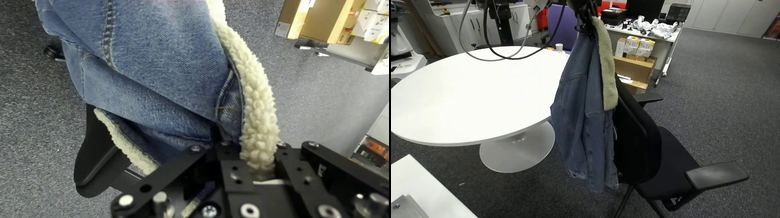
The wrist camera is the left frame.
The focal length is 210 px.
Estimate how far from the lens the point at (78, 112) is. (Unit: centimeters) 129.1
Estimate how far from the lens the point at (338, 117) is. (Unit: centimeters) 392.0
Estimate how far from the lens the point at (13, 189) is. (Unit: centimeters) 132.1
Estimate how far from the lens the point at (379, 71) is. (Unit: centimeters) 160.9
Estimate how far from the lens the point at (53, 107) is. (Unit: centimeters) 120.3
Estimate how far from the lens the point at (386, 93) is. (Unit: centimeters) 476.7
